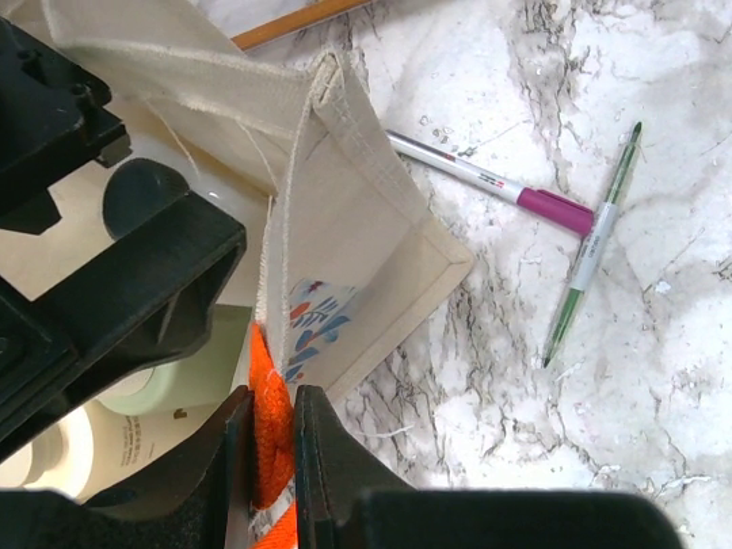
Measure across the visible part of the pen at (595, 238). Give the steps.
Real size ≈ 13.8 cm
Edge pixels: (545, 367), (640, 126)
Apparent size = √((640 - 545)² + (367 - 126)²) = 259 px
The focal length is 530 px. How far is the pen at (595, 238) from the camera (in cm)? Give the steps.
Distance = focal length · real size / apparent size = 530 · 13.8 / 259 = 28.2 cm
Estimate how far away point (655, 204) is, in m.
0.28
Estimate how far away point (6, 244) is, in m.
0.28
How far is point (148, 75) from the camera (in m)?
0.14
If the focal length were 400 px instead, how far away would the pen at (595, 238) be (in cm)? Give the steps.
Distance = focal length · real size / apparent size = 400 · 13.8 / 259 = 21.3 cm
